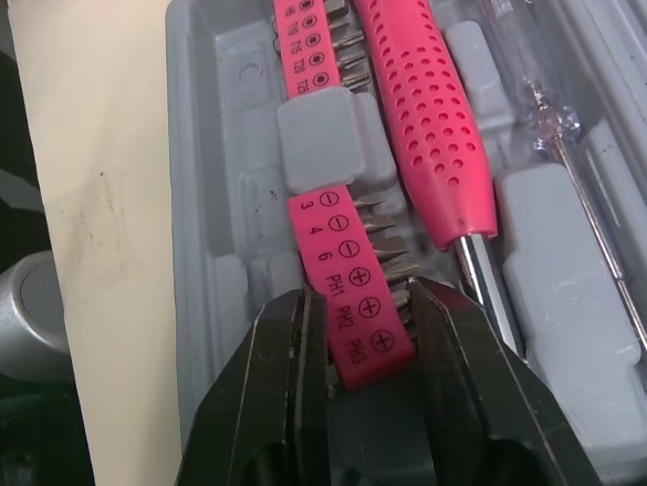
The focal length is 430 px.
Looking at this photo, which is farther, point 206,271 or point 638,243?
point 206,271

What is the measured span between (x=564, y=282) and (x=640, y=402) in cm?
2.7

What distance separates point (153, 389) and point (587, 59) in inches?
5.78

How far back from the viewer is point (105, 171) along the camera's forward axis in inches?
6.29

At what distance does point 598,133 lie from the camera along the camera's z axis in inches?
4.03

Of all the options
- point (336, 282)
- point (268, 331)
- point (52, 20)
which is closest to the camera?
point (268, 331)

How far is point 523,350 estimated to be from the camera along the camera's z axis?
9.2 centimetres

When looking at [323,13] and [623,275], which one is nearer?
[623,275]

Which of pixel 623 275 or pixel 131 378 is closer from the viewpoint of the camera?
pixel 623 275

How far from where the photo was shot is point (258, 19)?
155mm

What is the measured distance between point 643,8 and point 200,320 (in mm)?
137

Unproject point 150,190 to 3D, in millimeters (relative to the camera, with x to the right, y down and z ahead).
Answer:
(-59, -18, 151)

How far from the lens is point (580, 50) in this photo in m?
0.11

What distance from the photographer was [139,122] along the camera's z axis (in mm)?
163

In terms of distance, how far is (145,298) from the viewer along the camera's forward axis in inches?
5.42

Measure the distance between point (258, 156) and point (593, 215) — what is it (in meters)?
0.09

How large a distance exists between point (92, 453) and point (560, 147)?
0.15 m

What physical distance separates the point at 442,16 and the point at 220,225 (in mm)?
93

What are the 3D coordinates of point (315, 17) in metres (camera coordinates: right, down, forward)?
(-0.002, -0.070, 0.136)

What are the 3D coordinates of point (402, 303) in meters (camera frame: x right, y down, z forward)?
(0.018, 0.014, 0.100)

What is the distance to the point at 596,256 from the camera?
0.309 ft

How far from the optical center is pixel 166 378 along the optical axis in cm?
12.7

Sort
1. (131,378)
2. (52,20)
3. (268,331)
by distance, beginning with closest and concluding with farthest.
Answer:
1. (268,331)
2. (131,378)
3. (52,20)
